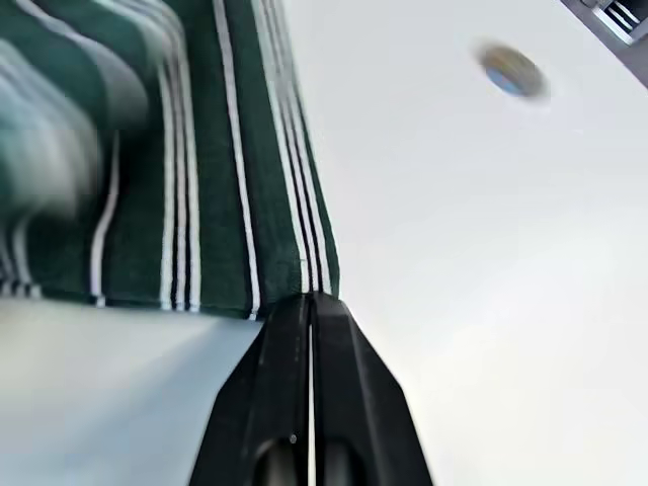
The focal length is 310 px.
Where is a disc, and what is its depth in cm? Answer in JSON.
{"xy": [512, 71], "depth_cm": 22.2}
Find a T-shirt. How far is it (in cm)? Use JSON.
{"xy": [204, 182], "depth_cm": 11.2}
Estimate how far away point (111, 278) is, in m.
0.099
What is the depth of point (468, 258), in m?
0.146
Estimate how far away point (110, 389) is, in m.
0.100
